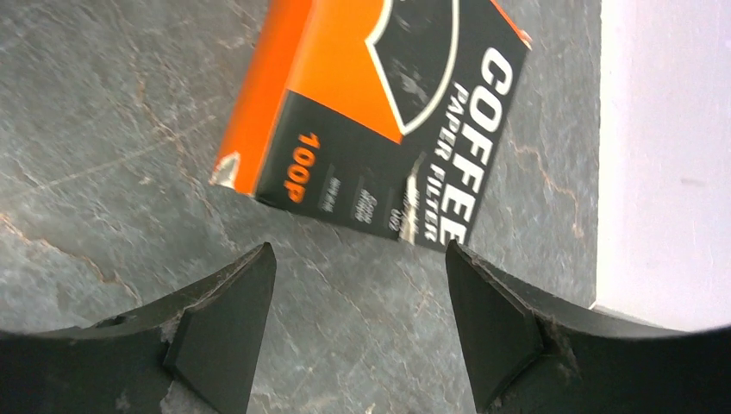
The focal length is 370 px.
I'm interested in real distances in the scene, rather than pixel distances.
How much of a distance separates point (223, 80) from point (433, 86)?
9.5cm

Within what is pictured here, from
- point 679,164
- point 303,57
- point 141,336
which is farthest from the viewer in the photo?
point 679,164

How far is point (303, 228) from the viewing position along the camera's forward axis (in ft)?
0.679

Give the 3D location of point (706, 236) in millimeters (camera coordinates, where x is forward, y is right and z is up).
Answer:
(404, 375, -31)

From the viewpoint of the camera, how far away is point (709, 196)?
0.390 metres

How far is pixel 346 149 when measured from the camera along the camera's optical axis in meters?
0.147

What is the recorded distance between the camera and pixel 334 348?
236 mm

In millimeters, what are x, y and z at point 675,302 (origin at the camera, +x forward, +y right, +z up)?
(453, 383, -115)

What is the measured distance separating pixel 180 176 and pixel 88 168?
33mm

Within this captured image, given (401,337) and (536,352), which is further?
(401,337)

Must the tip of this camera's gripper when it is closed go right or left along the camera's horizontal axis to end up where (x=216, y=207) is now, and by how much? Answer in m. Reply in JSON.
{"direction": "left", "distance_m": 0.068}

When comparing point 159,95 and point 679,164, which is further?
point 679,164

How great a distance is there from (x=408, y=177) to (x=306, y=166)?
52 mm

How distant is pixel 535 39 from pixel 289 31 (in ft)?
0.854

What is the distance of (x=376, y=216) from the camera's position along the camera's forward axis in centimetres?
16.1

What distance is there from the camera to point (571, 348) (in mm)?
61

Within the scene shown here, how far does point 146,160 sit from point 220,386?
105 millimetres

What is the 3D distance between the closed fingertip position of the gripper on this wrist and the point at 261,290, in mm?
41

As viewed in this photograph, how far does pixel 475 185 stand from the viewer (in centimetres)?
20.6

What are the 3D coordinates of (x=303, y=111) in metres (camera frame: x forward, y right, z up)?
(0.134, -0.021, 0.035)

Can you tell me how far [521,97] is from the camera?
12.39 inches

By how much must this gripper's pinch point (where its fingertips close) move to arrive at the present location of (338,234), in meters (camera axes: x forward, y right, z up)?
(0.073, -0.013, 0.001)

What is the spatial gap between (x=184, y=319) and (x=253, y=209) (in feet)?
0.376

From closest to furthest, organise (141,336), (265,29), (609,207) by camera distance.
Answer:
(141,336) → (265,29) → (609,207)

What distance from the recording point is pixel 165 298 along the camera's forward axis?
0.091 meters

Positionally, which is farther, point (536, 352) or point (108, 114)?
point (108, 114)

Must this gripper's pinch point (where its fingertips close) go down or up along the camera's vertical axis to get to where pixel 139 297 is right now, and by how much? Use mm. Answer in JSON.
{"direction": "down", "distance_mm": 23}
